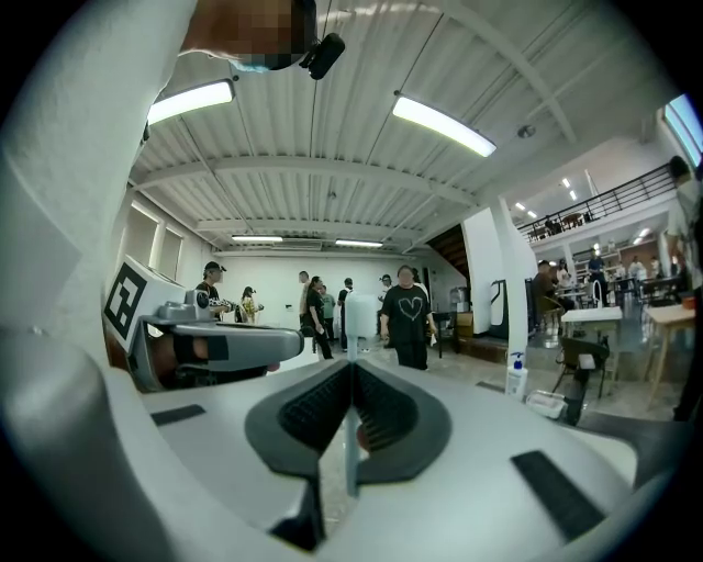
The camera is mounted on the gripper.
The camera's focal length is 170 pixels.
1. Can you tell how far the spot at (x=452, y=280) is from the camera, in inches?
144.8 in.
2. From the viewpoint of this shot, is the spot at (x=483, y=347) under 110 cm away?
Nope.
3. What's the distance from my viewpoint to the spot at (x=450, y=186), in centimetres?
181.1 cm.
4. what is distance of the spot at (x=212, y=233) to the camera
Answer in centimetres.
262.1 cm.
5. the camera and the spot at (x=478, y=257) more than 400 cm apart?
Nope.
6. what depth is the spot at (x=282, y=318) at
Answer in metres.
3.609 m.
